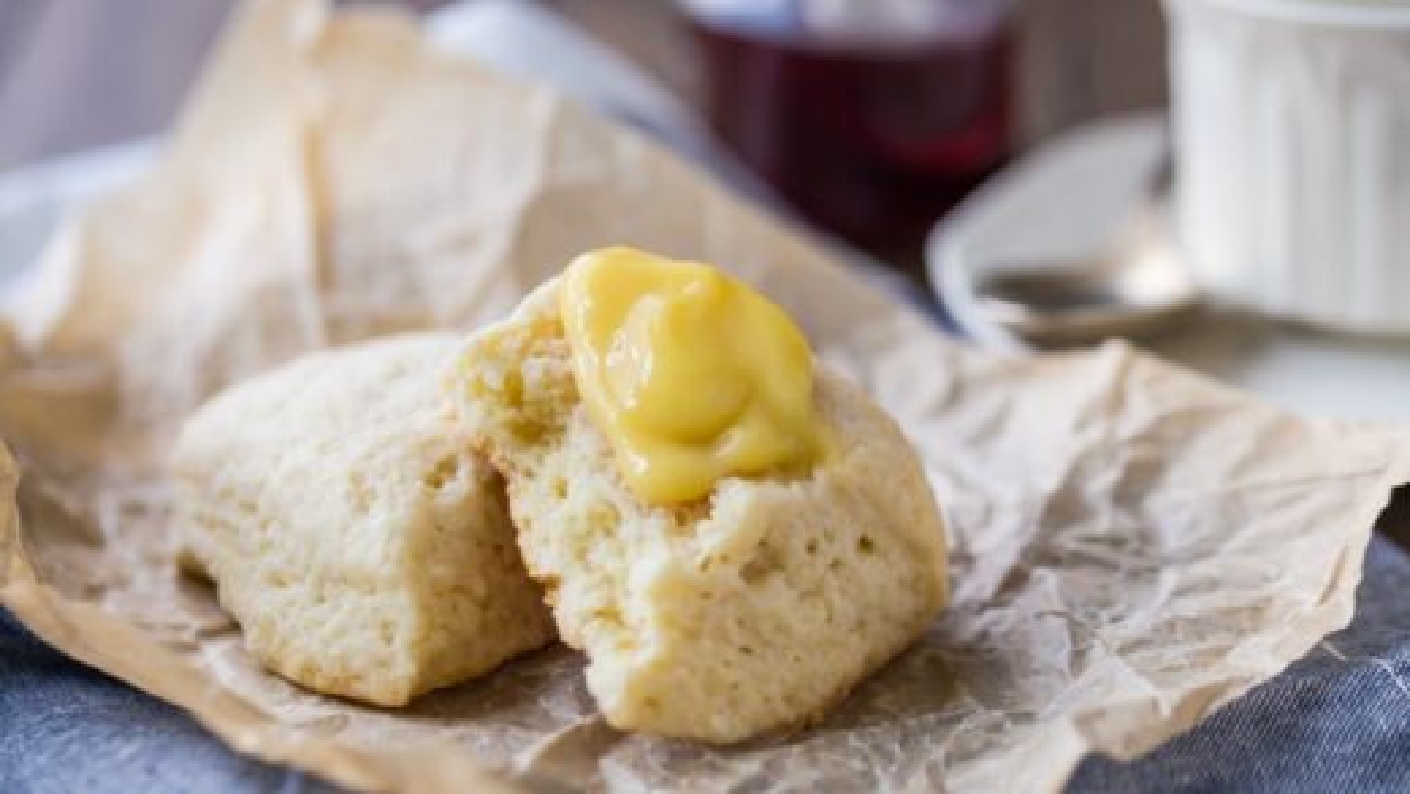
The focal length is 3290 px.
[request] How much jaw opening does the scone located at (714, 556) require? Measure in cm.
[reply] Roughly 6.0 centimeters
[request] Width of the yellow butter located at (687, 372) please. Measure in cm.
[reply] Roughly 3.2 centimeters
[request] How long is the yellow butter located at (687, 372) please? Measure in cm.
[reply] Roughly 4.5 centimeters
